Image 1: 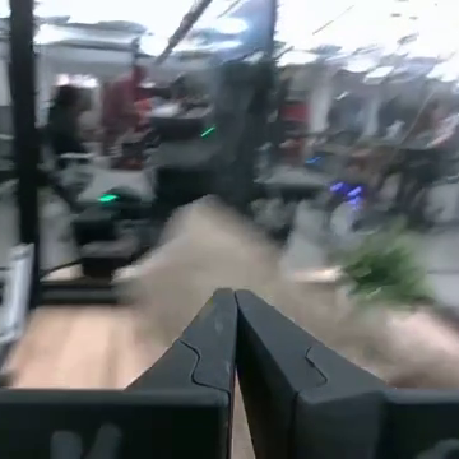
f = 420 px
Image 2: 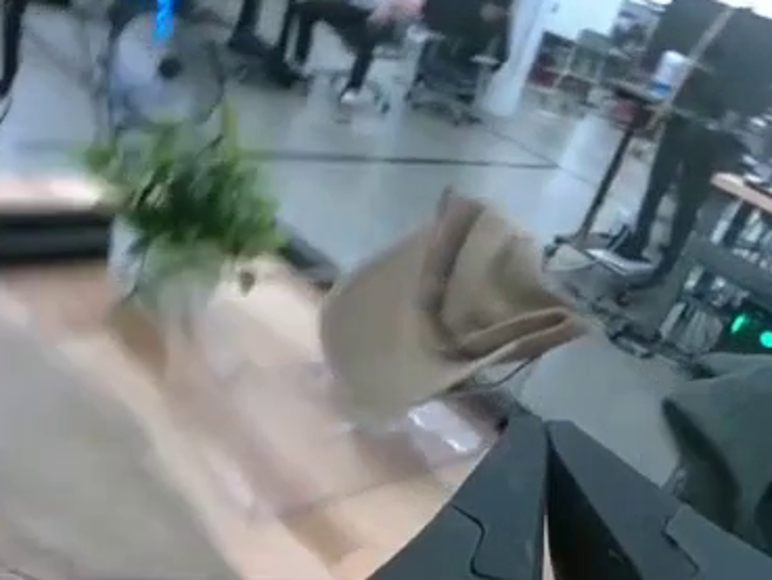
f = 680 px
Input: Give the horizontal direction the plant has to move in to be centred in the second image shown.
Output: Right
